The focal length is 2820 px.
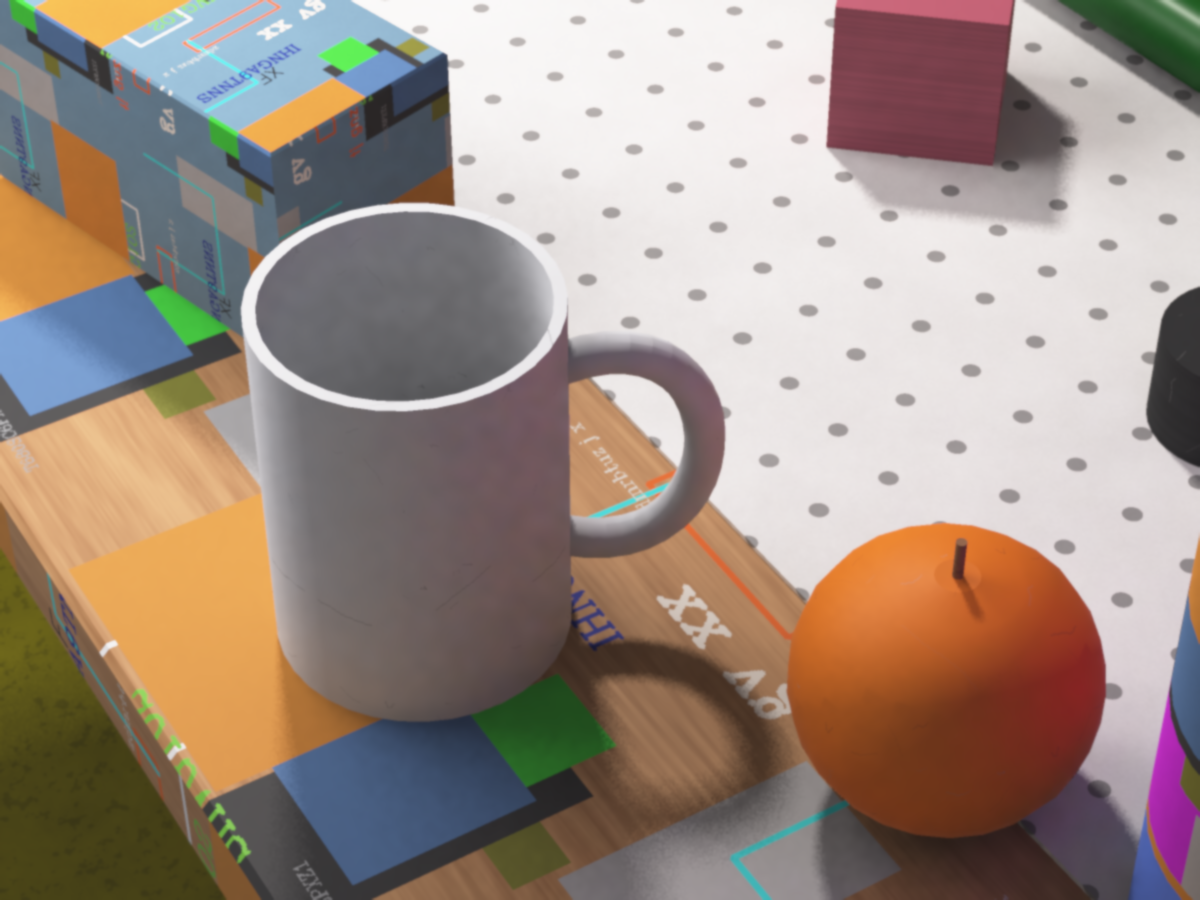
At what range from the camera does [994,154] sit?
2.721ft

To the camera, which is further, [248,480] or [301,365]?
[248,480]

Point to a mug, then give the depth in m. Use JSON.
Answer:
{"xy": [446, 487], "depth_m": 0.619}

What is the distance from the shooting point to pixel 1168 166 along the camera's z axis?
827 mm

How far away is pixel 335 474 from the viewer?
24.37 inches

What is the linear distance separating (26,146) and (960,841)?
344 mm

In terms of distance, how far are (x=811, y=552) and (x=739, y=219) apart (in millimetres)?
137

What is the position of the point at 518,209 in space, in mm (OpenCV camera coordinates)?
(-23, -69, 813)

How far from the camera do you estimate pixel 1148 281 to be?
0.788 metres

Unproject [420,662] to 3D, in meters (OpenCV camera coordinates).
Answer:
(-0.042, 0.049, 0.655)

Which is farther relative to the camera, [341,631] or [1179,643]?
[341,631]

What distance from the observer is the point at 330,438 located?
0.612 metres

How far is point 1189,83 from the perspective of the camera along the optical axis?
845 mm

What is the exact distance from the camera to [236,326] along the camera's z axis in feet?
2.530

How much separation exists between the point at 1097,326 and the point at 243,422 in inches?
9.20

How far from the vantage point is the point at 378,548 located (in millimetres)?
631

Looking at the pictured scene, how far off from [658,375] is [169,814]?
114.9 cm

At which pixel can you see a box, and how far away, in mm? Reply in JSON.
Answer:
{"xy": [217, 126], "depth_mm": 724}

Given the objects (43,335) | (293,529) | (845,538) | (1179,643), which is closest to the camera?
(1179,643)
